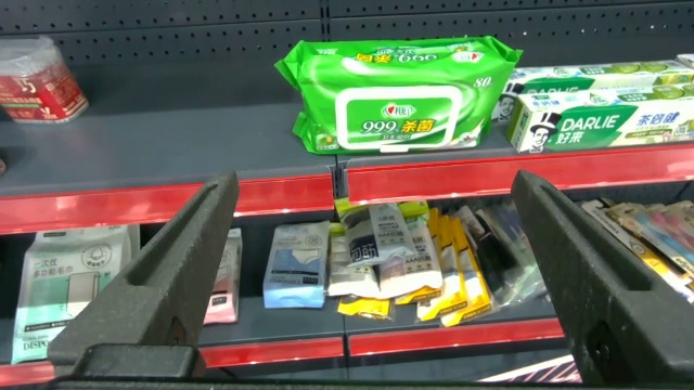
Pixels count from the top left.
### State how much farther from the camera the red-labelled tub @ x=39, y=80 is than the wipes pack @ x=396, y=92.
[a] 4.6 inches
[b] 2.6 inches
[a]

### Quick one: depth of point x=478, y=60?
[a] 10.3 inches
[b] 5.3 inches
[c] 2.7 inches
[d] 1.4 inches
[a]

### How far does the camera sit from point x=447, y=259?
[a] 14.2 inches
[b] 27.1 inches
[b]

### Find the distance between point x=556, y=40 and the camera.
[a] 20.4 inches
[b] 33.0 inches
[a]

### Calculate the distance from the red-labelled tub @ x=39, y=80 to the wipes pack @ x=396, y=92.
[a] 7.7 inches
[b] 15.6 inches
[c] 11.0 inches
[b]

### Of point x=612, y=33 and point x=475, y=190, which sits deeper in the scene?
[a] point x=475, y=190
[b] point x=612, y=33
[b]

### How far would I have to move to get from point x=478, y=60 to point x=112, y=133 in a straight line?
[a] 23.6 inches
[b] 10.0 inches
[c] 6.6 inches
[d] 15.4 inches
[d]

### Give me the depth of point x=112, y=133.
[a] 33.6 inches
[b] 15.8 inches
[b]

